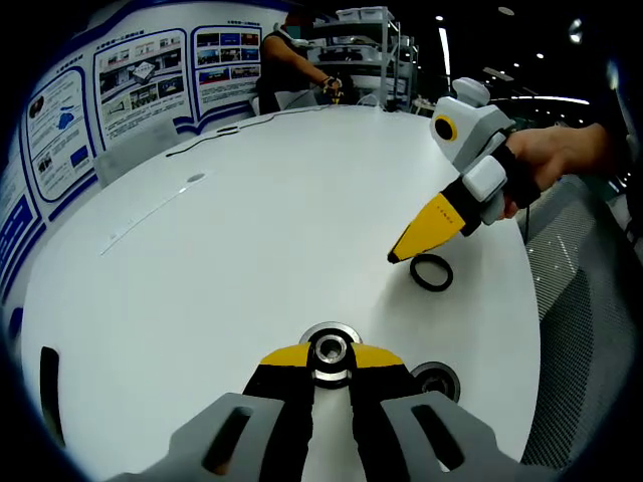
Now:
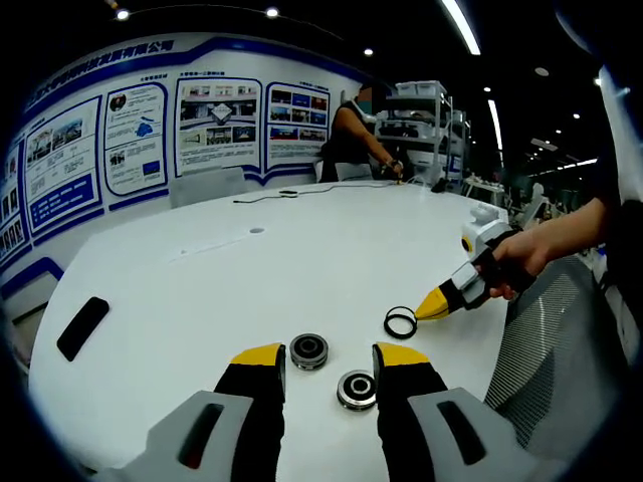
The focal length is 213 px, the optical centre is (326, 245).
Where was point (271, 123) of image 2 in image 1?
[199, 68]
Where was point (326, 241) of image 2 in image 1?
[287, 170]
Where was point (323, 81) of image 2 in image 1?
[253, 17]
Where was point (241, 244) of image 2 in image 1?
[179, 200]
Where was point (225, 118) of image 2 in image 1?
[148, 76]
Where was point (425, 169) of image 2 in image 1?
[372, 91]
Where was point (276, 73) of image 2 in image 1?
[201, 18]
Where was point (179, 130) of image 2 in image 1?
[101, 104]
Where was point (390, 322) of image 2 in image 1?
[419, 268]
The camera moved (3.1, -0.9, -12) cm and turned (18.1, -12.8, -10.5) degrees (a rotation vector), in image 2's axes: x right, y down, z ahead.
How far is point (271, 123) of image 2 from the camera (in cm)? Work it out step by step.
Same point in image 1: (199, 68)
Lens distortion: too large to triangulate
Depth ~ 207.2 cm
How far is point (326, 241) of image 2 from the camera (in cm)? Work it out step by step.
Same point in image 1: (287, 170)
Lens distortion: small
With the camera's turn undone = (287, 170) rotated by (-18.1, 12.8, 10.5) degrees = (343, 239)
Disparity in x = 343 - 326 = 17 px
Pixels from centre = 343 - 326 = 17 px
Depth = (focal length * move right - pixels from centre * move ahead) / disparity = (213 * 3.1 - 17 * (-12)) / 17 = (660.3 - (-204)) / 17 = 864.3 / 17 = 50.8 cm
